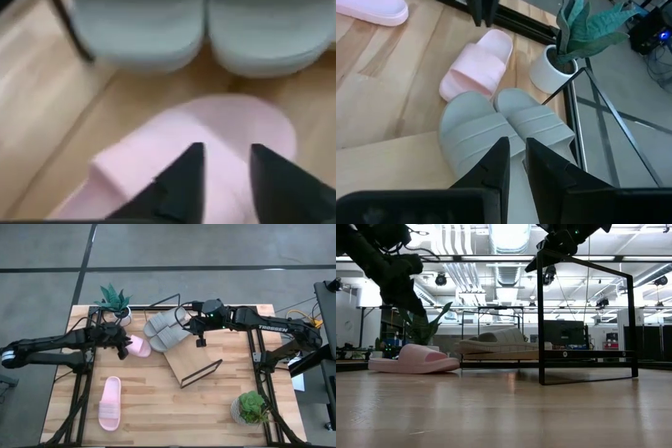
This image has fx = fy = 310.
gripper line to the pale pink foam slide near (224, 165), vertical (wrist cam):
down by 1.9 in
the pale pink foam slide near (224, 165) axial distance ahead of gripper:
2.8 in
